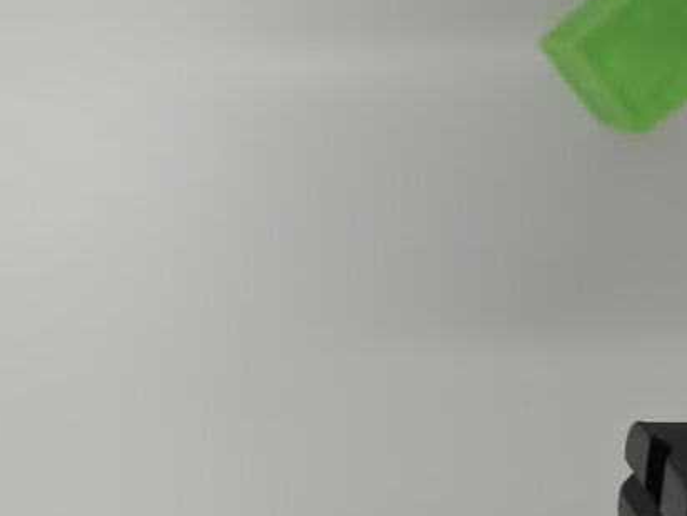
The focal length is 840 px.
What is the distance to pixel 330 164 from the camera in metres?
0.441

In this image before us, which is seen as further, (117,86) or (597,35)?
(117,86)

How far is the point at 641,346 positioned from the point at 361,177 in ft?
0.591

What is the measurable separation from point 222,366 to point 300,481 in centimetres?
8.2

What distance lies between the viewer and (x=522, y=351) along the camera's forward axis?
1.551 feet

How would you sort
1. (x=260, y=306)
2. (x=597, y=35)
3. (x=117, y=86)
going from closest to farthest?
1. (x=597, y=35)
2. (x=117, y=86)
3. (x=260, y=306)

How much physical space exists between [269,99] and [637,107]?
0.177 meters

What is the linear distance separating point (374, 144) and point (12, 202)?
0.193m

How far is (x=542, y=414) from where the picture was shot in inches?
19.04

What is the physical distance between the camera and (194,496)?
0.490m

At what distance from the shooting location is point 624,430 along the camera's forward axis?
1.599ft

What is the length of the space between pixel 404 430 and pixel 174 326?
0.142 metres

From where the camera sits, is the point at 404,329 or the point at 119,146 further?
the point at 404,329

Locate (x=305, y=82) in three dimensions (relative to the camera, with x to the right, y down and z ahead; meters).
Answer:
(-0.019, -0.090, 0.429)

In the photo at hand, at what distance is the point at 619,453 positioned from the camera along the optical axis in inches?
19.34

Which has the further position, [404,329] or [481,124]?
[404,329]

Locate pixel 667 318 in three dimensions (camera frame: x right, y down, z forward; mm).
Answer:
(175, 32, 470)

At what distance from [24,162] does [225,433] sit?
0.606 feet

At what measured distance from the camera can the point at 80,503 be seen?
0.488m

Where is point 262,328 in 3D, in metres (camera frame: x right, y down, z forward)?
(-0.044, 0.038, 0.463)

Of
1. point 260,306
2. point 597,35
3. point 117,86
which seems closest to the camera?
point 597,35

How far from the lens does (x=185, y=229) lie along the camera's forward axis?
0.447m

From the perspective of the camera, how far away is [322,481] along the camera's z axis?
0.490m
